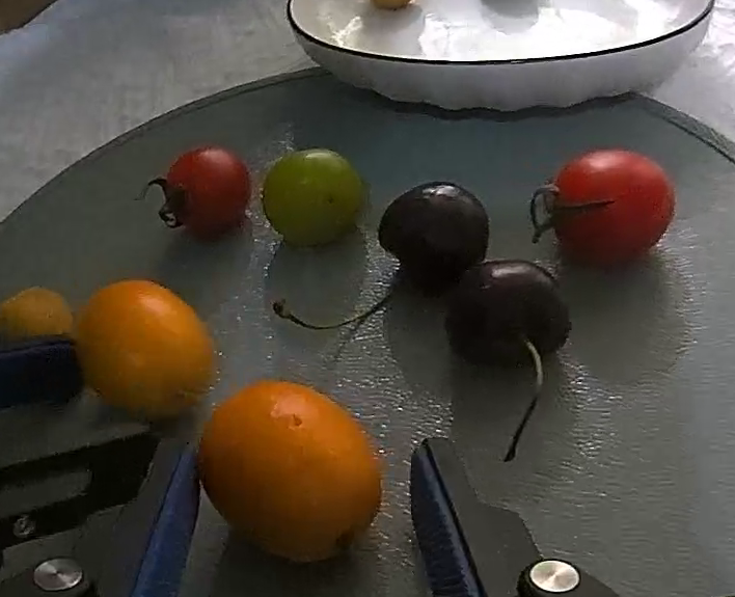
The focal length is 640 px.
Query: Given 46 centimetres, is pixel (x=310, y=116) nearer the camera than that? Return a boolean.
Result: True
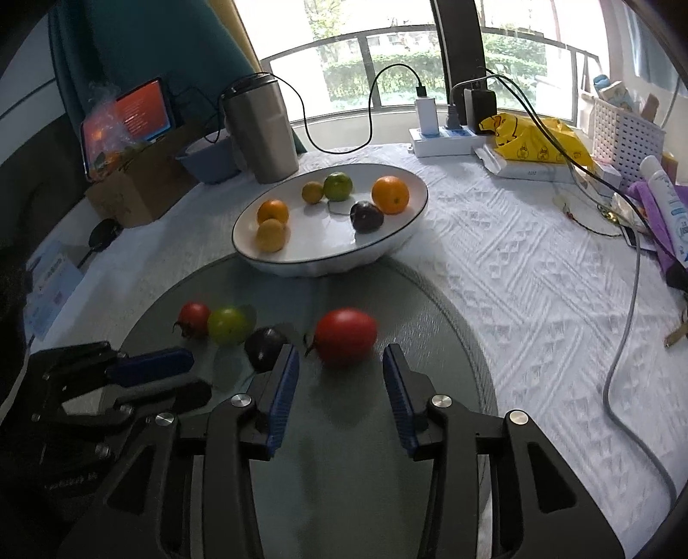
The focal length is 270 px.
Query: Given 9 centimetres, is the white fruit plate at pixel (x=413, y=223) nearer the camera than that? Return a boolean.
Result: False
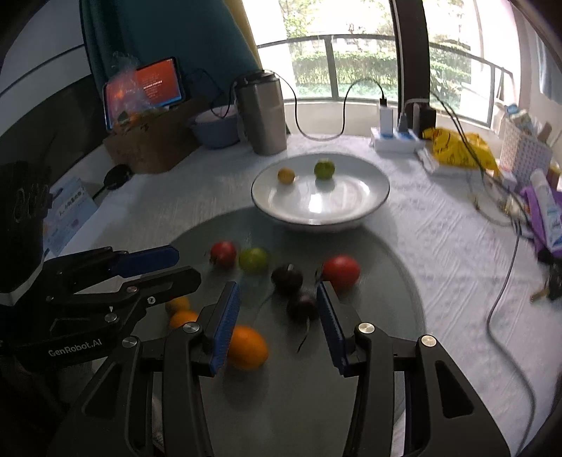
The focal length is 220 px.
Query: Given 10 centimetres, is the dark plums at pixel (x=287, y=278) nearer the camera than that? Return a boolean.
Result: False
